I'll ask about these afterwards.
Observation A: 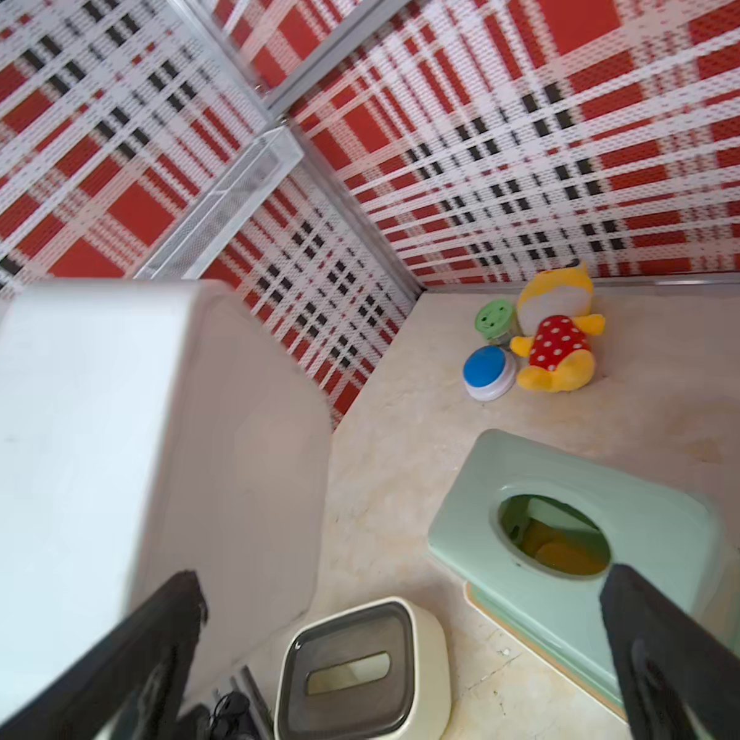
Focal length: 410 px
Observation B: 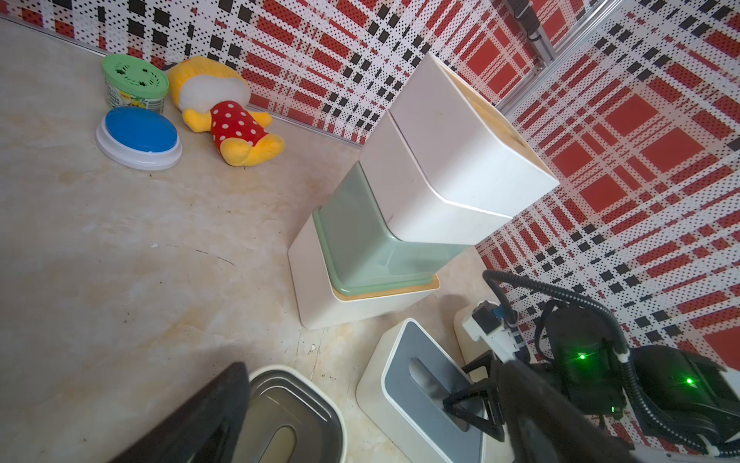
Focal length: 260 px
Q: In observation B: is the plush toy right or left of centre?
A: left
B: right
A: A
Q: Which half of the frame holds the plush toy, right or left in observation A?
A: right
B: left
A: A
